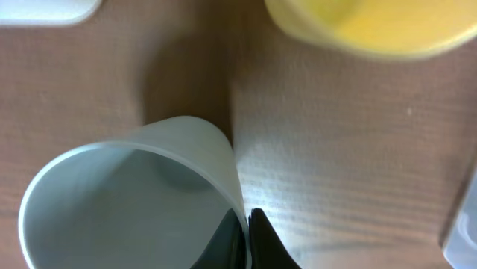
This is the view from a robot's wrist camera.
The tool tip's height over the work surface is 0.068m.
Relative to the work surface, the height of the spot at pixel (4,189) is 0.000m.
